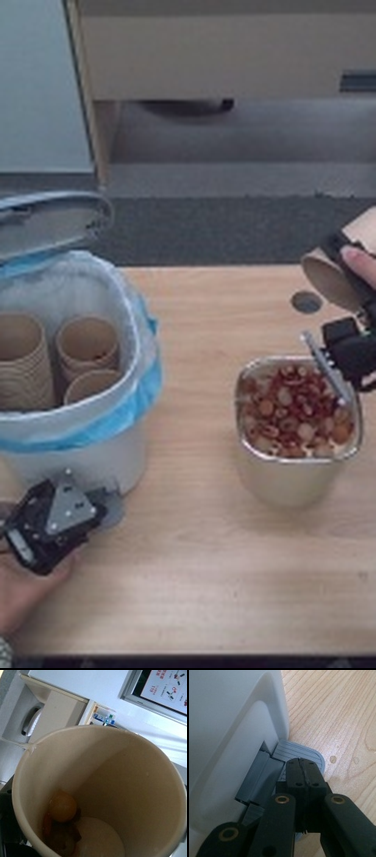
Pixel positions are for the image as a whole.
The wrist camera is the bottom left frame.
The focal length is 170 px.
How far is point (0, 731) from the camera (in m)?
1.59
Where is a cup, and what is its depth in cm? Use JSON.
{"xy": [128, 771], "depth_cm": 10.5}
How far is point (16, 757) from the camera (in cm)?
215.4
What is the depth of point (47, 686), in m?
1.51
